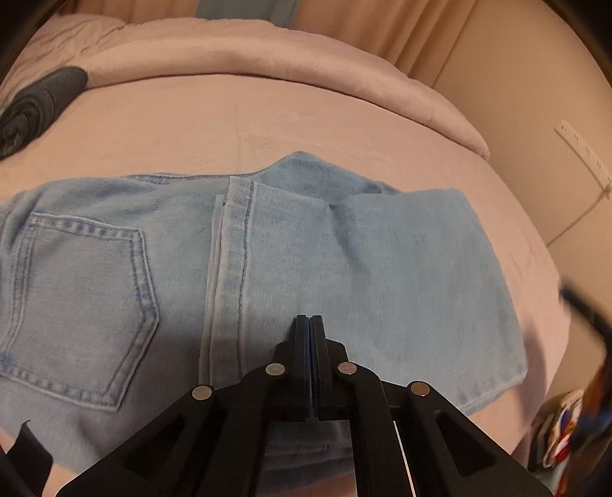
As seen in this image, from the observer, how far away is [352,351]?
0.112 metres

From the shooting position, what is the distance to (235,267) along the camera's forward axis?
0.116m

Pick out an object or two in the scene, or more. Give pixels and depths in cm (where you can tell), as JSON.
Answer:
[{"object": "pink bed", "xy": [267, 114], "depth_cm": 26.2}, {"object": "rolled dark garment", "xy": [34, 106]}, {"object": "folded pink duvet", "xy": [267, 57]}]

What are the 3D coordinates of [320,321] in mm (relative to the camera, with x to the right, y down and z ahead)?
(7, 27, 108)

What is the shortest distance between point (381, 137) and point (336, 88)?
0.167 metres

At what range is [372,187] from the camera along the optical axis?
193mm

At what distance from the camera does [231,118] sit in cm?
23.7

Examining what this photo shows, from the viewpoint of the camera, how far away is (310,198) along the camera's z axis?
159mm

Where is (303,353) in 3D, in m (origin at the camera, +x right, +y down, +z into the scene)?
(-0.001, 0.034, 0.084)

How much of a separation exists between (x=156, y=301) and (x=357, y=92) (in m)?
0.505

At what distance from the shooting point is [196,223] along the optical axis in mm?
126

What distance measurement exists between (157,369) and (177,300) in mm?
35

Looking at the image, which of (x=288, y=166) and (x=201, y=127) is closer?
(x=288, y=166)

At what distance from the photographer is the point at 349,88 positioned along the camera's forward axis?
38.0 cm

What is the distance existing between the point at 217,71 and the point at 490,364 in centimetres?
55.9

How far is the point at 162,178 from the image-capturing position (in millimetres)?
141

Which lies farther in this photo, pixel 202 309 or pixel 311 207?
pixel 311 207

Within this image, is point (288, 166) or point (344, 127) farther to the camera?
point (344, 127)
